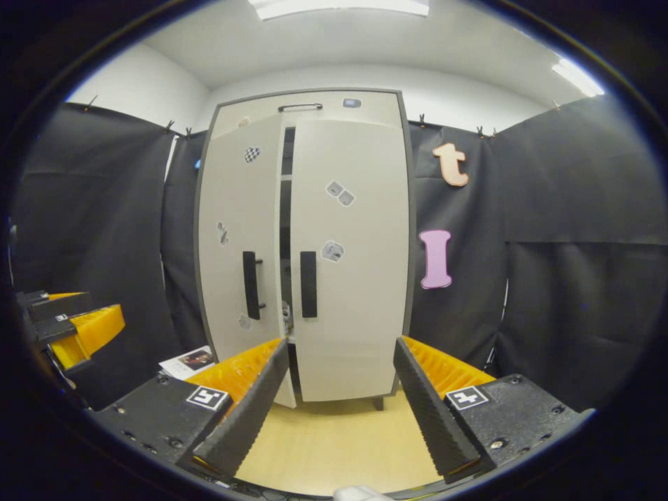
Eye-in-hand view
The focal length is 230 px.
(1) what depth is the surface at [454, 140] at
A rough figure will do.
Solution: 985 millimeters
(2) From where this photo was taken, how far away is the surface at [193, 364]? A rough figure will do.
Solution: 564 millimeters
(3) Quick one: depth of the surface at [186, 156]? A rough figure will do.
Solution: 896 millimeters
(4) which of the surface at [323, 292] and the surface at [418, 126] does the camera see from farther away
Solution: the surface at [418, 126]
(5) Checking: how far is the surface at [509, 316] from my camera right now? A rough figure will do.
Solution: 893 millimeters
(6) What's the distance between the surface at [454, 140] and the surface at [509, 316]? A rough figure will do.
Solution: 1153 millimeters
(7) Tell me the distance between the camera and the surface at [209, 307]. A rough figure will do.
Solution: 485 millimeters
